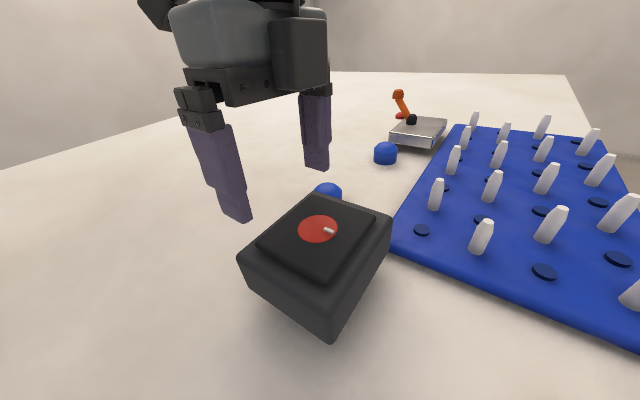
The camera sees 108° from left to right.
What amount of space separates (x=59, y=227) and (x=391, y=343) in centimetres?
57.3

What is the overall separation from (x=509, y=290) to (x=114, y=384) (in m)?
0.391

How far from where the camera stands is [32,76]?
3.740ft

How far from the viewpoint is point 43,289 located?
1.012 ft

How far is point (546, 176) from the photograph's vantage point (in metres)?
0.341

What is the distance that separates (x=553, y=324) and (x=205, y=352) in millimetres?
340

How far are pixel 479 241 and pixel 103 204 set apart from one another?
0.646 m

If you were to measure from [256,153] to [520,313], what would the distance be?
0.573 metres

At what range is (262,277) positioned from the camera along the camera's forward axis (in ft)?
0.668

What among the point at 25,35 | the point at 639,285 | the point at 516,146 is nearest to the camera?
the point at 639,285

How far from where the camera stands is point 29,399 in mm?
211

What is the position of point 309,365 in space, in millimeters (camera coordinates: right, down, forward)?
(-10, 152, 215)

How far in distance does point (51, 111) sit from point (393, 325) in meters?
1.870

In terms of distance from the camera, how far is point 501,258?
0.885ft

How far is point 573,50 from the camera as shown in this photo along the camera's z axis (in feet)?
5.393

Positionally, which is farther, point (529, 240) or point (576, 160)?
point (576, 160)

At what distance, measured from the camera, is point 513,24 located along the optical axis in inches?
68.56

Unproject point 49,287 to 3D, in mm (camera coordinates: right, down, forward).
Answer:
(-359, 116, 310)

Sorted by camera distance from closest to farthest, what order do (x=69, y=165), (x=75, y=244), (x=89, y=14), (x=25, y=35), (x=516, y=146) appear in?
(x=75, y=244), (x=516, y=146), (x=69, y=165), (x=25, y=35), (x=89, y=14)

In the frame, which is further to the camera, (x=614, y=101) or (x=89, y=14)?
(x=614, y=101)

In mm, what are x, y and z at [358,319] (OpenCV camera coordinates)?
(40, 125, 245)

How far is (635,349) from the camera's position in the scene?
196 mm
